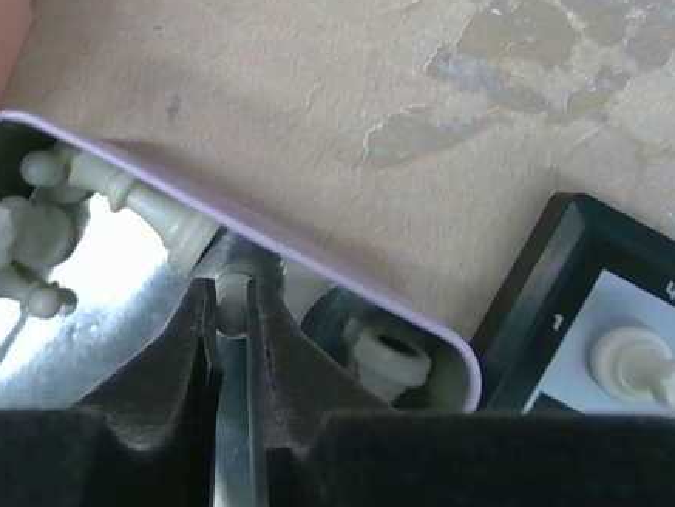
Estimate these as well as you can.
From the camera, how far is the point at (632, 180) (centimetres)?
18.7 centimetres

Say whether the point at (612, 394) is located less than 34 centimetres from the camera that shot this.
yes

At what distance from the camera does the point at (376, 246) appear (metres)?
0.182 metres

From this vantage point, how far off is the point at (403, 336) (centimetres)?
16.9 centimetres

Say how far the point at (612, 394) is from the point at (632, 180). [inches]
2.2 inches

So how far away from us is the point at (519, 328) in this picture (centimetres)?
17.1 centimetres

